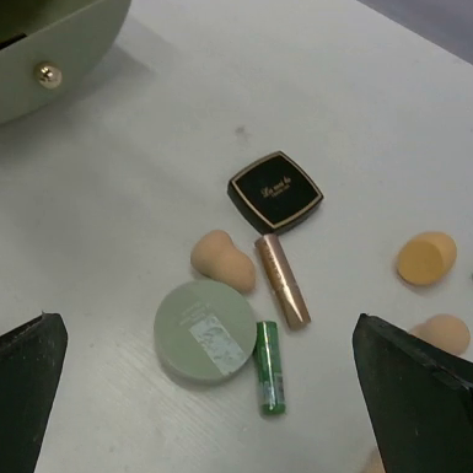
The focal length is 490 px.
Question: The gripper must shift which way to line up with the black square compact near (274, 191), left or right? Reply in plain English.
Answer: Going by the photo, right.

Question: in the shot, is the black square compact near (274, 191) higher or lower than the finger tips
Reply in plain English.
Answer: In the shot, the black square compact near (274, 191) appears higher than the finger tips.

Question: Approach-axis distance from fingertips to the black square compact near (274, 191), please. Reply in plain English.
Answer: Around 23.8 cm forward.

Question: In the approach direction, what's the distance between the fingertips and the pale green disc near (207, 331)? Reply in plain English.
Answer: 10.9 cm forward.

